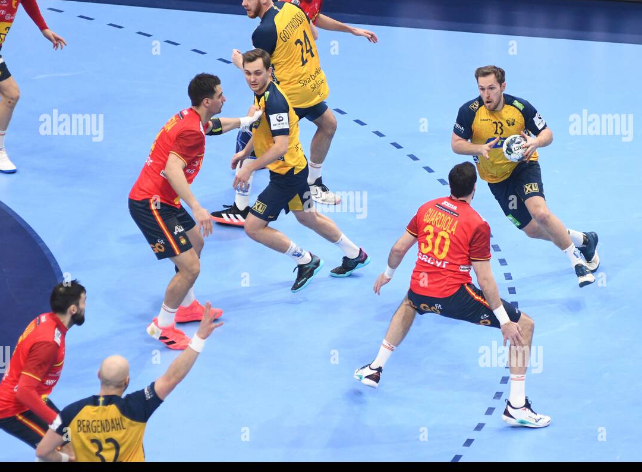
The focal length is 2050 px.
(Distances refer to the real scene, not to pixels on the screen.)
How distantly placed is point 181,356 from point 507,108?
7236mm

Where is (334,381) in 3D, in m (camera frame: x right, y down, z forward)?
(0.11, 1.25, 17.61)

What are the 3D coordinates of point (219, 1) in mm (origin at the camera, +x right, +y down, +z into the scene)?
(-1656, -3831, 33502)

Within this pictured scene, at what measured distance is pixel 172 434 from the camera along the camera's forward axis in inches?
635

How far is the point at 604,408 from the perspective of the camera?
665 inches

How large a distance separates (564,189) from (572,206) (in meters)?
0.73

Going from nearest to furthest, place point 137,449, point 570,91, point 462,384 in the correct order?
point 137,449 → point 462,384 → point 570,91

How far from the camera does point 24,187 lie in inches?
921

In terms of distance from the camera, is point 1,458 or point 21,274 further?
point 21,274

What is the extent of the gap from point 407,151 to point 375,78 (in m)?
3.92

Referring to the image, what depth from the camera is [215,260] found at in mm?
21384

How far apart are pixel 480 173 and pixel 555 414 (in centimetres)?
415

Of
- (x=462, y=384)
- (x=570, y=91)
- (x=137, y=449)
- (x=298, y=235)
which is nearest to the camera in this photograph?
(x=137, y=449)

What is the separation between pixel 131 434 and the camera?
12965mm

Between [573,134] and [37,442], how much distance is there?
13422mm

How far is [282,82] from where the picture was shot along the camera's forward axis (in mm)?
22218

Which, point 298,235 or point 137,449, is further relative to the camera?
point 298,235

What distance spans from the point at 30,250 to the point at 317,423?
5.47 meters

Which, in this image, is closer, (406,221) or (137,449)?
(137,449)

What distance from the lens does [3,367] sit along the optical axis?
1752cm

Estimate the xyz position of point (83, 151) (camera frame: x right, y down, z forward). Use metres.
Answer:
(-2.91, -1.04, 25.11)

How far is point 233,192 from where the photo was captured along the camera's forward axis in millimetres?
23725

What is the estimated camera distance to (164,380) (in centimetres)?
1321
